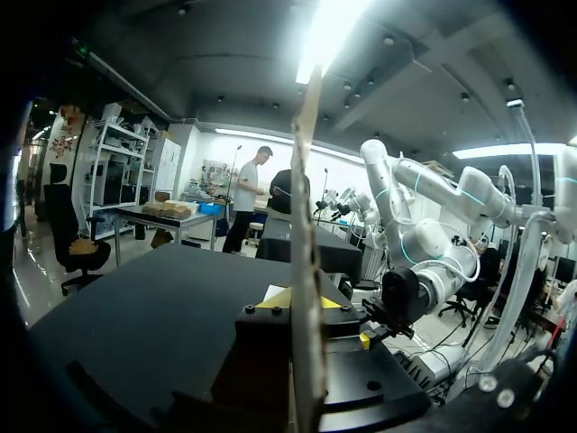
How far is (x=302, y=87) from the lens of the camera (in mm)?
3049

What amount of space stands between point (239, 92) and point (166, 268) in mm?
4311

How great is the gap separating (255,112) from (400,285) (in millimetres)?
4828

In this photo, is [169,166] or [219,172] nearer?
[169,166]

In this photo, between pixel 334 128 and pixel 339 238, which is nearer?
pixel 339 238

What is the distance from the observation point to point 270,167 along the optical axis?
15.620ft

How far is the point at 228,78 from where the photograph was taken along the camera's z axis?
9.246ft

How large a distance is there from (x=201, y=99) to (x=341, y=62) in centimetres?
348.9

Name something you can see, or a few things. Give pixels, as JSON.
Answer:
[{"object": "cardboard", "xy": [306, 226]}]

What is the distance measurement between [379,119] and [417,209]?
277.9 cm

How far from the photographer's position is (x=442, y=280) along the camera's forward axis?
11.36 inches

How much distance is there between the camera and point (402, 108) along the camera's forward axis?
9.420 ft

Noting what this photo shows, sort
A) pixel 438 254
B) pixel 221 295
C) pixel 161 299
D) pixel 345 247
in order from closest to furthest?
pixel 161 299 → pixel 438 254 → pixel 221 295 → pixel 345 247

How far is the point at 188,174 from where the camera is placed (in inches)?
163.48

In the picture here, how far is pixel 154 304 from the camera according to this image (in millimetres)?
299

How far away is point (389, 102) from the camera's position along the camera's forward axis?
111.53 inches

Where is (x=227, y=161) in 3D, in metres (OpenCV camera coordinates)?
(-1.802, -1.610, 4.517)

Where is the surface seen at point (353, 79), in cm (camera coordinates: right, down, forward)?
(99.3, -250.7, 251.8)
